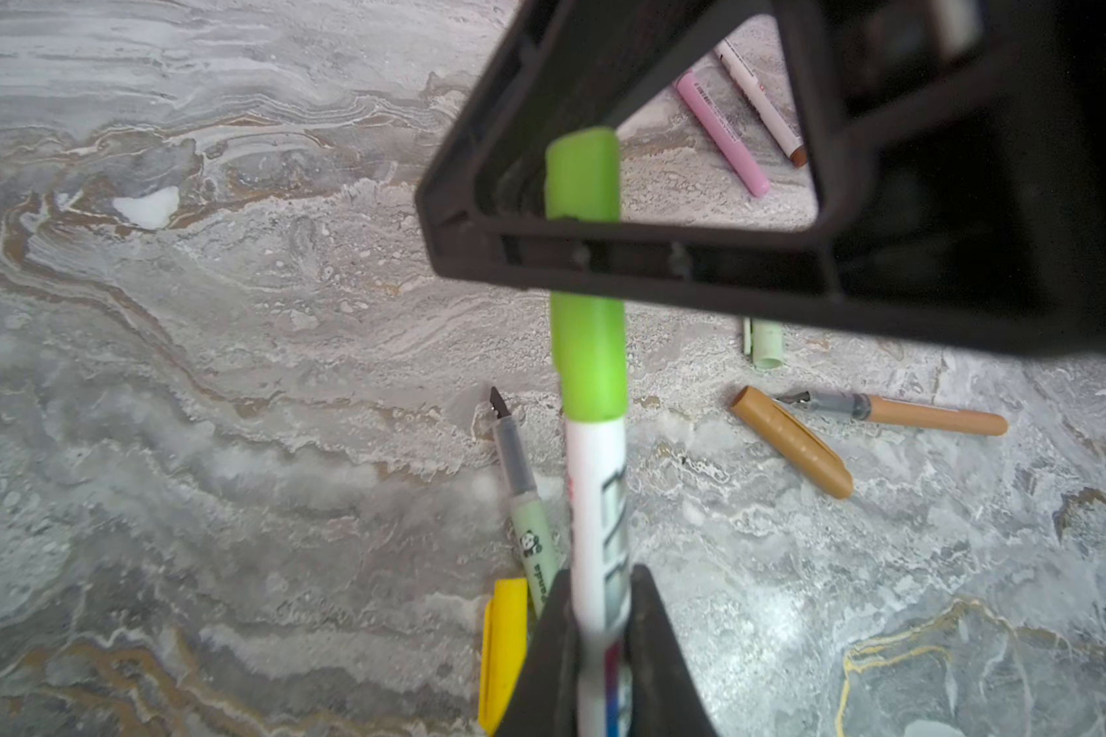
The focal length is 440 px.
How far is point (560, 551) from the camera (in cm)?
16.3
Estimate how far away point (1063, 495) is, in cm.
22.1
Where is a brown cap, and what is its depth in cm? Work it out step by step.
Pixel: (754, 407)
Edge pixels: (739, 393), (852, 491)
Size in the image = √((852 − 739)² + (491 − 393)²) = 150 px
Real size ≈ 6.1 cm
Depth = focal length × real size ÷ size in the image = 440 × 6.1 ÷ 150 = 17.9 cm
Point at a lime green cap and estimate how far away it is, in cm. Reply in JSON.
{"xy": [583, 155], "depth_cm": 6.6}
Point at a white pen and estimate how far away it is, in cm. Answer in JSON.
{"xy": [745, 79], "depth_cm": 27.2}
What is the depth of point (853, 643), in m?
0.17
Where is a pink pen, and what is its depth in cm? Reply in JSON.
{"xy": [754, 183], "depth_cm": 24.6}
